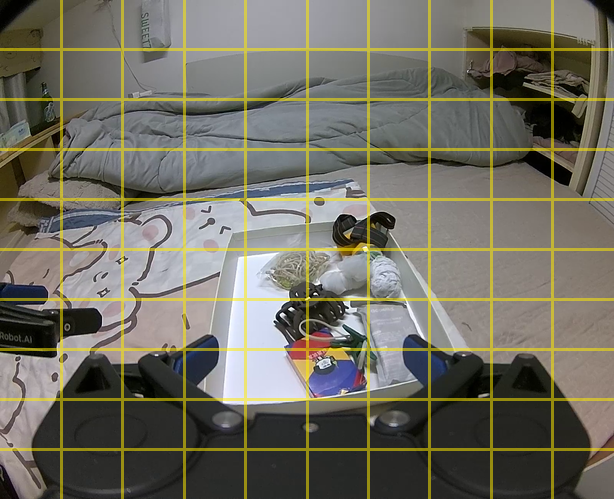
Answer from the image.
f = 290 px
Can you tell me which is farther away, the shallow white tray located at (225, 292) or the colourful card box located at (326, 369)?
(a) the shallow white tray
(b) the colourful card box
a
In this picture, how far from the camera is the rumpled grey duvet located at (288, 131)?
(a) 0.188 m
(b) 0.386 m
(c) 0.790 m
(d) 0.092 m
c
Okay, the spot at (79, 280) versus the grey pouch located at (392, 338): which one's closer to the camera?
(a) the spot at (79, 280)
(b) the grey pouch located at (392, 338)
b
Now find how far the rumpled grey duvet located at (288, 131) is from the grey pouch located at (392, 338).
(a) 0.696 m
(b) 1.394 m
a
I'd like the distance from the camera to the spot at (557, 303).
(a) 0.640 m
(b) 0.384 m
b
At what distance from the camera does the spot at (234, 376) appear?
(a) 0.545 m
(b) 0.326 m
b
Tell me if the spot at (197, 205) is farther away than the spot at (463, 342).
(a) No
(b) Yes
b
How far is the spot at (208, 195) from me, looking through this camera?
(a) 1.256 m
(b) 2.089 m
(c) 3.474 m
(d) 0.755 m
d
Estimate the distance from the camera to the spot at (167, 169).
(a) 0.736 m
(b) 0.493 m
a
